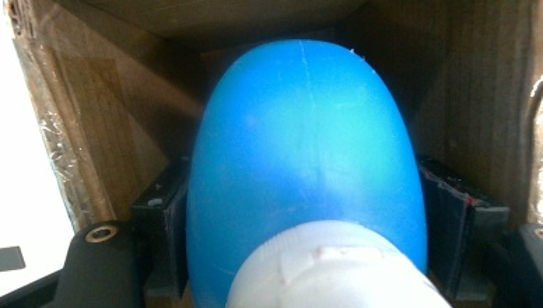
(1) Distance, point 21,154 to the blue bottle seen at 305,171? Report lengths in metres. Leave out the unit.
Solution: 0.275
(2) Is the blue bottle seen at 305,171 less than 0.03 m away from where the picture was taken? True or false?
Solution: False.
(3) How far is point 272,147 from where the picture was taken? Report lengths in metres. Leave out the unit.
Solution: 0.066
